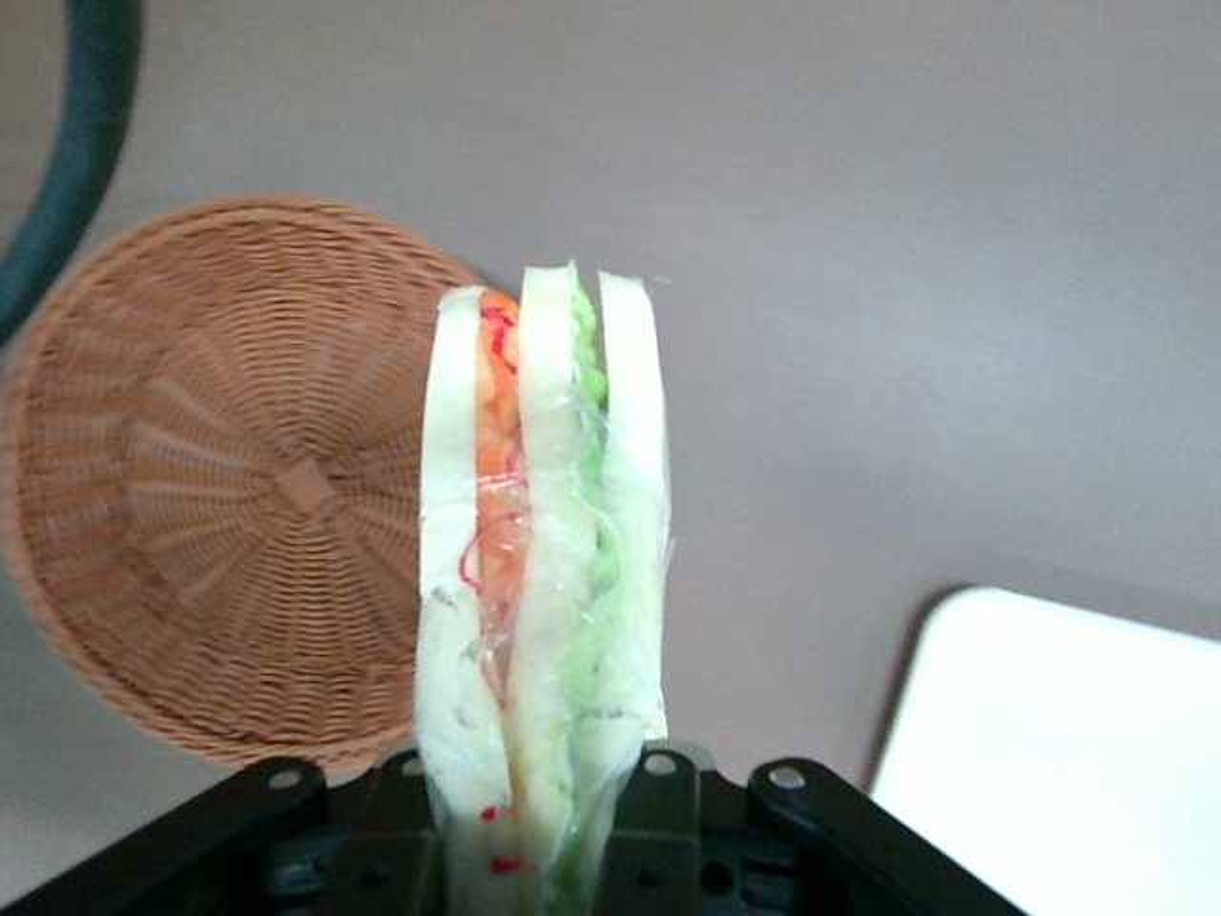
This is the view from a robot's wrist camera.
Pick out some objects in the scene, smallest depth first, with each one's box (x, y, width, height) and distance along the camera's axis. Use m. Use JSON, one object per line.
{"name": "dark green tube", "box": [0, 0, 141, 344], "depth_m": 0.394}
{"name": "brown wicker basket", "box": [2, 195, 473, 576], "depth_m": 0.405}

